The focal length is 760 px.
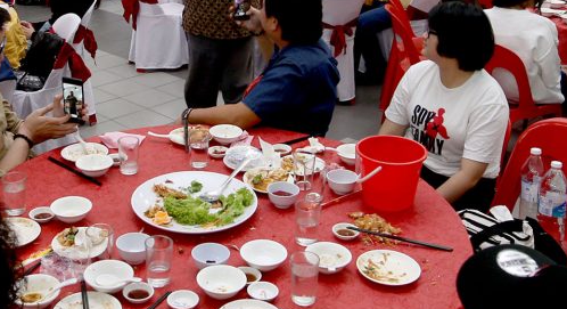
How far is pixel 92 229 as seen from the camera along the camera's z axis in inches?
82.9

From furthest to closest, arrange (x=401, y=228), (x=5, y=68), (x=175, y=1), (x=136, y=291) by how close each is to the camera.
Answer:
1. (x=175, y=1)
2. (x=5, y=68)
3. (x=401, y=228)
4. (x=136, y=291)

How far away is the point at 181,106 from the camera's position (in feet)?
18.2

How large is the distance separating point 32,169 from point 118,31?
17.1ft

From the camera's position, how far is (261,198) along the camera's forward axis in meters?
2.45

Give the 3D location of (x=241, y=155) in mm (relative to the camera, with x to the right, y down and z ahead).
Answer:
(-146, 3, 2629)

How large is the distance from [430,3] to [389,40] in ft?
1.96

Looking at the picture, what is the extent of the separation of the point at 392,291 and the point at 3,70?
2648 mm

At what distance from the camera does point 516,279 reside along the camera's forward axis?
1097mm

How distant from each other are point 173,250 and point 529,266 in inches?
45.9

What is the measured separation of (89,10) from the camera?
4725 millimetres

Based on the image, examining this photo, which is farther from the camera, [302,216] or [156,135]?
[156,135]

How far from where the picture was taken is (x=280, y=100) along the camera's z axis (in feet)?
9.63

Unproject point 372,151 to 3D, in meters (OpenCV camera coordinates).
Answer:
(0.30, -0.01, 2.54)

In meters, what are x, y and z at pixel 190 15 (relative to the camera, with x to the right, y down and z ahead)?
(-0.53, -0.79, 4.24)

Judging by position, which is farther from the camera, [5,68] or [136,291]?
[5,68]

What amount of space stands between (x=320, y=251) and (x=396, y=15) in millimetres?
2903

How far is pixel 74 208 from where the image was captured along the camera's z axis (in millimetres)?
2287

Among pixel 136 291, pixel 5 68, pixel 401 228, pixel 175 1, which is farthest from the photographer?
pixel 175 1

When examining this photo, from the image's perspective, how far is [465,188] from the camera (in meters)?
2.82

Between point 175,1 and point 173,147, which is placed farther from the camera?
point 175,1

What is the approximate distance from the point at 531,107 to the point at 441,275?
2.44 meters

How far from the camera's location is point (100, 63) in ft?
21.5
